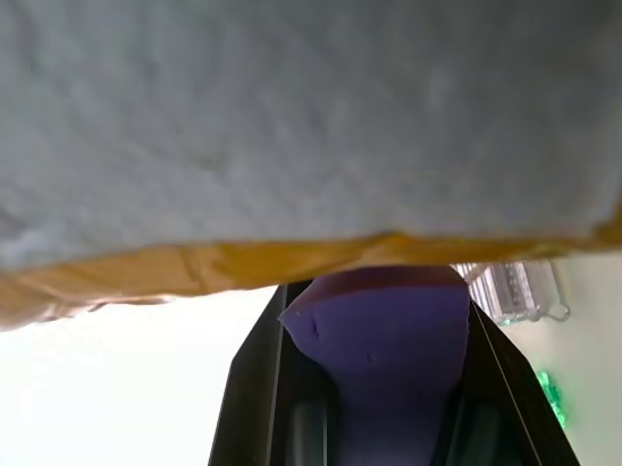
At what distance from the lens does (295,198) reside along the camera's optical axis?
56 millimetres

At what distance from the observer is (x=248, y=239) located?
0.06 metres

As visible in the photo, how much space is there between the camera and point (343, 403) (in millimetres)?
66

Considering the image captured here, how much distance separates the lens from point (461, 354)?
62mm

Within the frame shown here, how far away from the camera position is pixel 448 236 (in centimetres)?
5.6

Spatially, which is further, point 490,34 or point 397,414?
point 397,414

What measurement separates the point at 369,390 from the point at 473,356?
0.02 meters

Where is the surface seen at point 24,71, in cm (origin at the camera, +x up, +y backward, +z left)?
(1.7, -4.8, 3.1)

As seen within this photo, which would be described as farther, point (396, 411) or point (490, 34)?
point (396, 411)

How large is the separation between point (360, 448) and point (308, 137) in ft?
0.16

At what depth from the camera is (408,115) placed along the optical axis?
5.0cm

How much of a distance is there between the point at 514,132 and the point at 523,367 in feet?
0.13

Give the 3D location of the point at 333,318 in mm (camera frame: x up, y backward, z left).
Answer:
(-11, -61, -3)

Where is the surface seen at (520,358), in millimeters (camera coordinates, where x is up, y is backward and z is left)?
(-20, -71, -33)

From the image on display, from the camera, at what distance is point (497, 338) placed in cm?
7.2

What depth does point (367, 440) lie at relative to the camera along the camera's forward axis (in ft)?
0.23

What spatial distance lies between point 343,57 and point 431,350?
40mm

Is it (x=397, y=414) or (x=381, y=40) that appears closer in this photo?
(x=381, y=40)

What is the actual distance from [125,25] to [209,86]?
10mm

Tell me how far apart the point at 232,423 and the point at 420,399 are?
27 mm

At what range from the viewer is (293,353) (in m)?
0.06
